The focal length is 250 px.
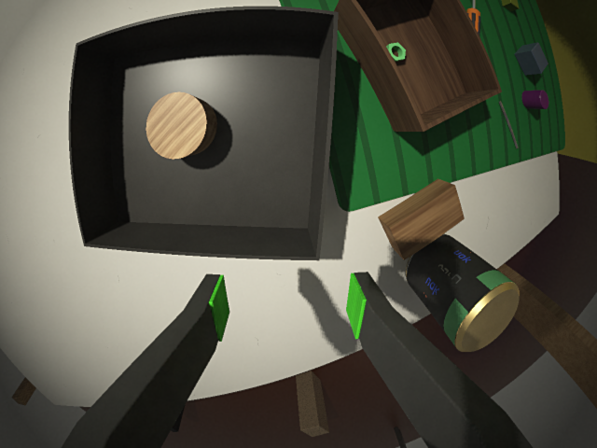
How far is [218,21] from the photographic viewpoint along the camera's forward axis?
0.123m

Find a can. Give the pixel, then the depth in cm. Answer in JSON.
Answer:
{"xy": [463, 292], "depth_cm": 15.9}

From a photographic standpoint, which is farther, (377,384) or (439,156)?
(377,384)

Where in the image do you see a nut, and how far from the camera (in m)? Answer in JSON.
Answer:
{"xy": [398, 50], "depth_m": 0.167}

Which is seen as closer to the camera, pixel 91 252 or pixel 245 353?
pixel 91 252

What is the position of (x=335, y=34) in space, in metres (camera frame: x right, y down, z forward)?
(0.023, -0.116, 0.119)

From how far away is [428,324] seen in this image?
57.64 inches

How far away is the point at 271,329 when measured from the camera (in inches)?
10.45

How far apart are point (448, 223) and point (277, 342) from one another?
230mm

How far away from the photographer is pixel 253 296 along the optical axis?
24.8cm

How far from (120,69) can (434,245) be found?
1.141 ft

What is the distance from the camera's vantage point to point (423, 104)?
18.8cm

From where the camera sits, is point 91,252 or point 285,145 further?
point 91,252

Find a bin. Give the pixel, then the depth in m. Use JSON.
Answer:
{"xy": [245, 152], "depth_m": 0.195}

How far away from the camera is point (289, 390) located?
1.602 meters

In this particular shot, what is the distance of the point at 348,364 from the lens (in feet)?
5.015

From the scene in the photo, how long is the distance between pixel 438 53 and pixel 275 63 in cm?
15.6

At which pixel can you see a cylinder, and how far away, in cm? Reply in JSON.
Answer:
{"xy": [181, 125], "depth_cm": 15.4}

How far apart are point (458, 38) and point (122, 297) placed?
1.482ft

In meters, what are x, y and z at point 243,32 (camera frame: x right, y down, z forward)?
(-0.041, -0.146, 0.145)

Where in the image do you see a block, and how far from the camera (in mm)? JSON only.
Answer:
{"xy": [422, 217], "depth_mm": 198}

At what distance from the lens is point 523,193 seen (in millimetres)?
232
